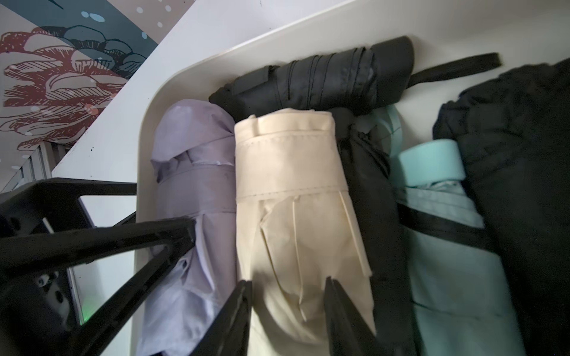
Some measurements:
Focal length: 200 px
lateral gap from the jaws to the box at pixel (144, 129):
left 121 mm
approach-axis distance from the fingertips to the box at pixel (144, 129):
104 mm
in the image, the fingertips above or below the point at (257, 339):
above
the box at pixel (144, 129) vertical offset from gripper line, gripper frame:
up 45 mm
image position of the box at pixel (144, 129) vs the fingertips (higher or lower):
higher
